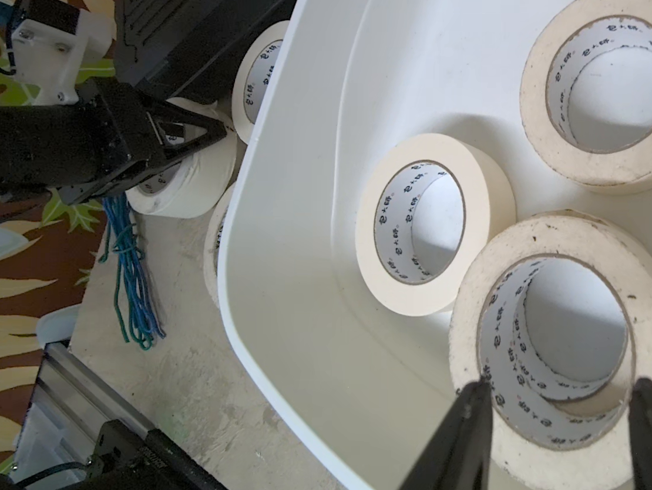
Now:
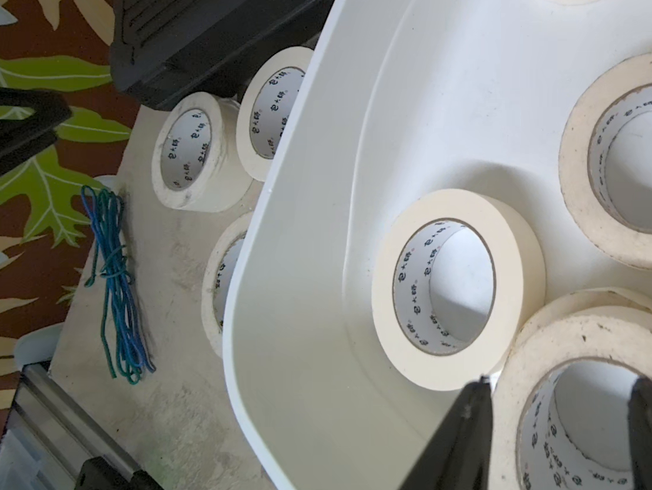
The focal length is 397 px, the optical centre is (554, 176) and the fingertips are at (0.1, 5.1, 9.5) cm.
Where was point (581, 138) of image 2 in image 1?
[540, 74]
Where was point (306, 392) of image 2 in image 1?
[296, 326]
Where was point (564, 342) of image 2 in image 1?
[517, 244]
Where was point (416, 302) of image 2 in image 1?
[398, 245]
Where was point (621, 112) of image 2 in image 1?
[578, 50]
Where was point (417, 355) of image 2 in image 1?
[397, 286]
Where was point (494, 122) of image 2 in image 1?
[466, 76]
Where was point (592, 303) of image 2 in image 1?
[547, 215]
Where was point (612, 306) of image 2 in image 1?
[565, 216]
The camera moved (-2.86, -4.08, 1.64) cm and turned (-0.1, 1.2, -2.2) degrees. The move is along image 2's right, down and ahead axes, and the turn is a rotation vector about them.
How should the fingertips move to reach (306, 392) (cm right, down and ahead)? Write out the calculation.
Match in image 1: (296, 326)
Lens distortion: small
Without the rotation = (296, 326) rotated by (0.1, -1.2, 2.2) degrees = (279, 317)
Shift in y = 317 - 392 = -75 px
Pixels from centre = 317 - 176 = 141 px
Depth = (focal length · move down - pixels from centre · move ahead) / shift = (397 · (-4.08) - 141 · 1.64) / (-75) = (-1619.76 - 231.24) / (-75) = -1851 / (-75) = 24.7 cm
Right of the camera ≈ -15.5 cm
Down from the camera ≈ 12.6 cm
From the fingertips = (right, down, depth) - fingertips = (-15.5, 12.6, 24.7) - (0.1, 5.1, 9.5) = (-15.6, 7.5, 15.2) cm
Between the fingers? no
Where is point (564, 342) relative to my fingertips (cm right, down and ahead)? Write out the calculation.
Match in image 1: (517, 244)
Lens distortion: small
Without the rotation = (517, 244) rotated by (0.1, -1.2, 2.2) degrees = (506, 242)
Shift in y = 242 - 342 = -100 px
Pixels from centre = 242 - 176 = 66 px
Depth = (focal length · move down - pixels from centre · move ahead) / shift = (397 · (-4.08) - 66 · 1.64) / (-100) = (-1619.76 - 108.24) / (-100) = -1728 / (-100) = 17.3 cm
Right of the camera ≈ 0.5 cm
Down from the camera ≈ 6.8 cm
From the fingertips = (right, down, depth) - fingertips = (0.5, 6.8, 17.3) - (0.1, 5.1, 9.5) = (0.4, 1.7, 7.8) cm
Between the fingers? no
